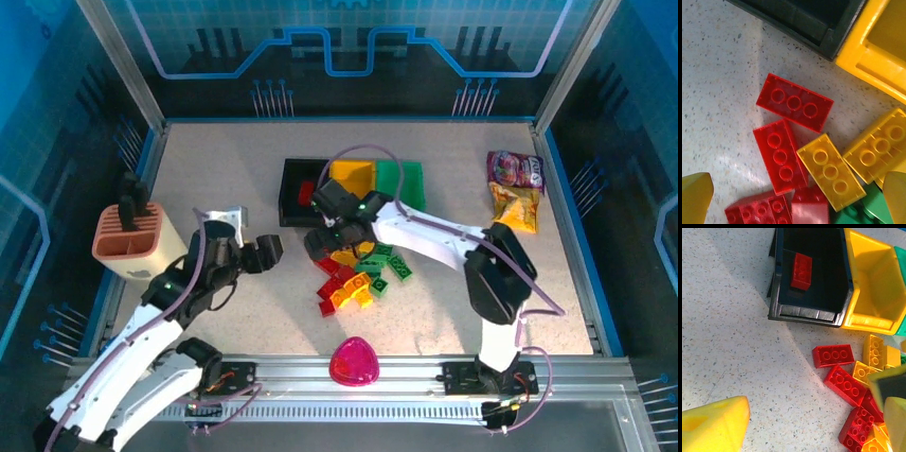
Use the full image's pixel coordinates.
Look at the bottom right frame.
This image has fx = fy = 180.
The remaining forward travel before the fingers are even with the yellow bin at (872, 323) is 9 in.
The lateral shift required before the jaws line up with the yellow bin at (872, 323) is 4 in to the right.
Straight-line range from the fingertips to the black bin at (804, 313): 8 in.
